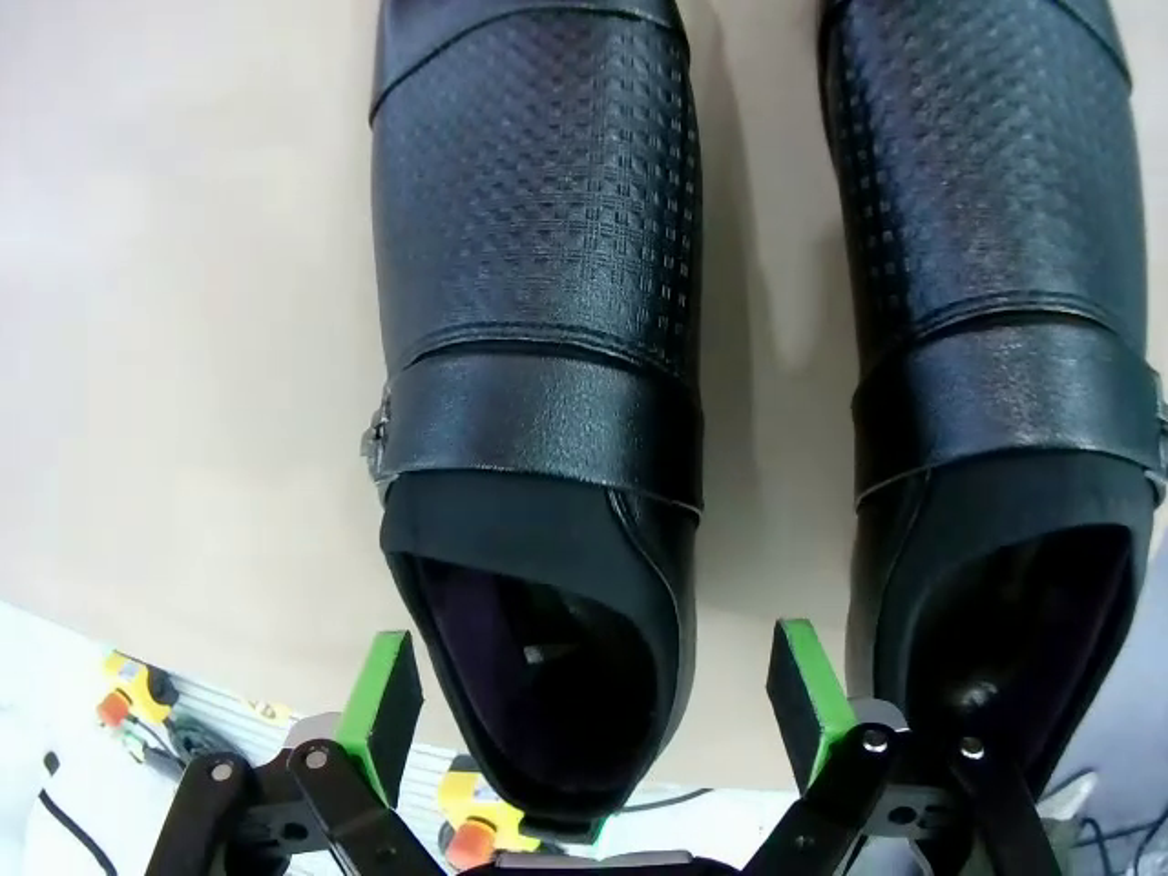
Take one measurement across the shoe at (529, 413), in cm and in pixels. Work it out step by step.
Actual size: about 6.5 cm
Opposite edges: (385, 414), (699, 413)
Size in the image = sqrt((699 - 385)^2 + (414 - 413)^2) = 314 px
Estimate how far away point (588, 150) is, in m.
0.12
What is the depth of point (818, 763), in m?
0.10
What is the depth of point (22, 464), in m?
0.32
